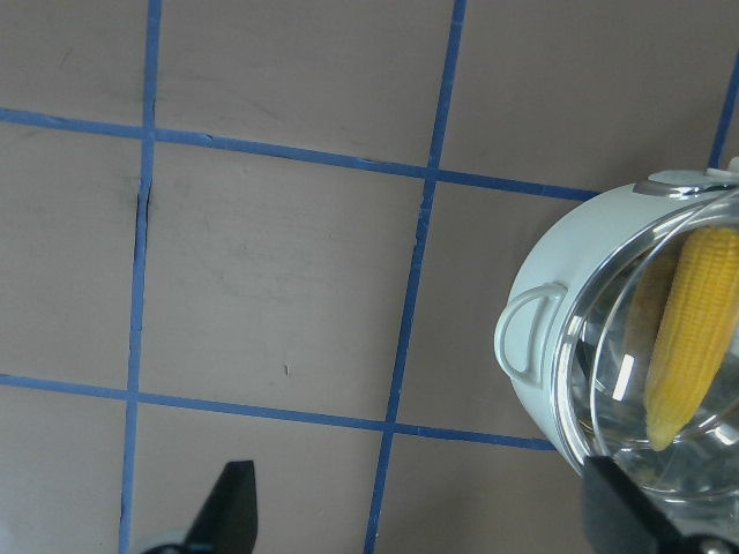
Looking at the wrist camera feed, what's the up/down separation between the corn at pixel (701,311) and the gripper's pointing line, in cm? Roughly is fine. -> up: 1 centimetre
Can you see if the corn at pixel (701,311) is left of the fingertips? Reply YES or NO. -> NO
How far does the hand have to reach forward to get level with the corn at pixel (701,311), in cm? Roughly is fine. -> 23 centimetres
